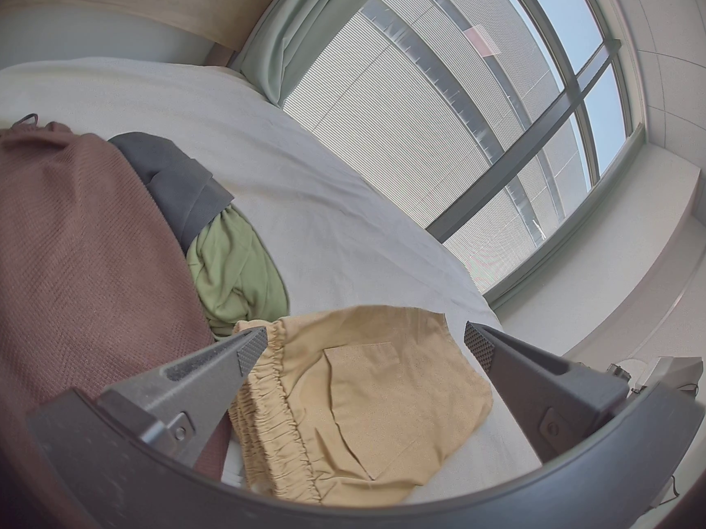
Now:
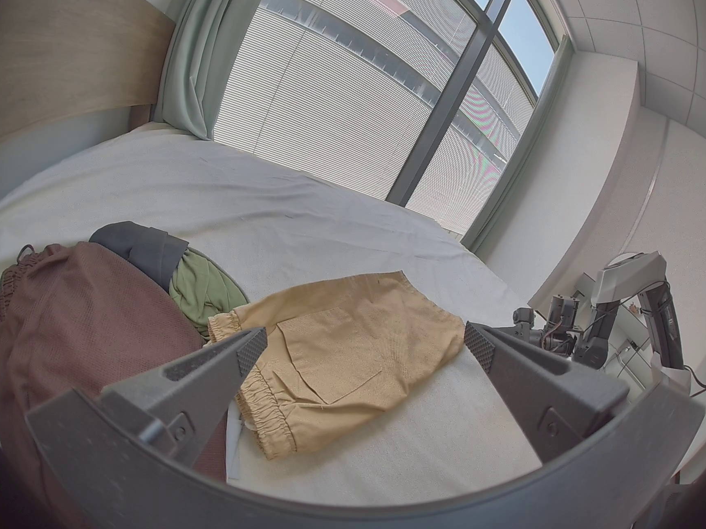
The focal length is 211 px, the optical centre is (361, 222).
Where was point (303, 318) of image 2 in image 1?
[355, 348]
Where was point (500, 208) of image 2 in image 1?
[531, 276]
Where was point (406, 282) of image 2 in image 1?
[446, 328]
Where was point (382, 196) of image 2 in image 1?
[422, 227]
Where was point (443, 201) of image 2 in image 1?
[479, 250]
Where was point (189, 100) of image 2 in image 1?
[274, 61]
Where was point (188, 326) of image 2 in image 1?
[198, 315]
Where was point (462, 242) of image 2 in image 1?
[486, 300]
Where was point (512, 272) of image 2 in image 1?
hidden
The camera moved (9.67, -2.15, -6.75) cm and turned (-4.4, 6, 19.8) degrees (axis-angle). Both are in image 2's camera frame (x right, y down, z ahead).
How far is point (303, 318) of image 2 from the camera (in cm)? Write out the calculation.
In image 1: (355, 348)
Lens distortion: too large to triangulate
Estimated depth ≈ 28.0 cm
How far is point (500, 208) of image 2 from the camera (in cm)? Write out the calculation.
In image 1: (531, 276)
Lens distortion: too large to triangulate
Estimated depth ≈ 187.3 cm
